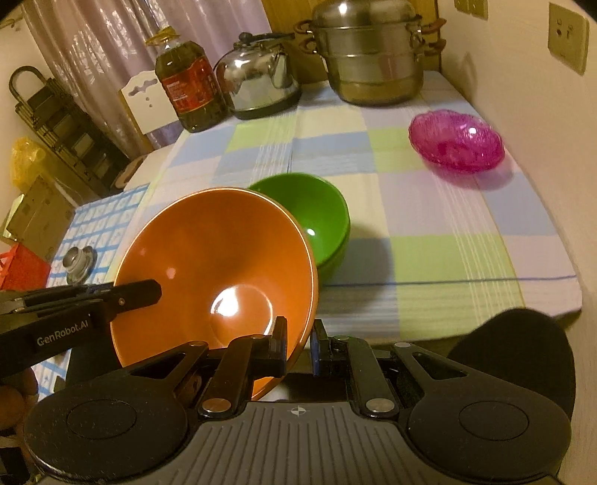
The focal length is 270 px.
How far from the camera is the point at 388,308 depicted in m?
0.33

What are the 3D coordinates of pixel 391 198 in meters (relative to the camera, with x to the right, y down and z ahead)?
(0.152, -0.098, 0.426)

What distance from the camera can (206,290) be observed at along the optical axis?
205mm

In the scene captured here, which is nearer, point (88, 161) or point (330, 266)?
point (330, 266)

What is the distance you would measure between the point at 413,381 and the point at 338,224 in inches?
11.01

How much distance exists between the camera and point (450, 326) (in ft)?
0.96

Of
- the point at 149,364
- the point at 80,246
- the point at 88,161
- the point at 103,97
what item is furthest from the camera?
the point at 88,161

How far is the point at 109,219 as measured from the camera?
46.52 inches

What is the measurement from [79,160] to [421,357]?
253.7cm

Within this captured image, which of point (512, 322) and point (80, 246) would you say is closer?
point (512, 322)

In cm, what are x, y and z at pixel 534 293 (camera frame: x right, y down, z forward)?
(31.8, 4.7, 27.2)

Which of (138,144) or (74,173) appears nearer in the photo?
(74,173)

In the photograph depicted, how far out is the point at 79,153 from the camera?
1.66 meters

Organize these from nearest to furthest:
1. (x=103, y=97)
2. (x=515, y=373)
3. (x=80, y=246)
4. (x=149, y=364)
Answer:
(x=149, y=364) → (x=515, y=373) → (x=80, y=246) → (x=103, y=97)

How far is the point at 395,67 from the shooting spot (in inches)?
19.47

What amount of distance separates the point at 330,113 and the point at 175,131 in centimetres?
167.1

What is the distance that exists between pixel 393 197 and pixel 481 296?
8.28 inches

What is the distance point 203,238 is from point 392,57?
58.8 cm

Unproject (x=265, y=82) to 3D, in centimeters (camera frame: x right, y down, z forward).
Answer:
(-8.5, -46.7, 62.9)

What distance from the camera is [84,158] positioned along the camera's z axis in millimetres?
1704

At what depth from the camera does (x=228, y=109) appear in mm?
783

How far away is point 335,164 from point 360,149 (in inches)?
2.63

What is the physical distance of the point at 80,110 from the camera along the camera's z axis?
5.166 feet
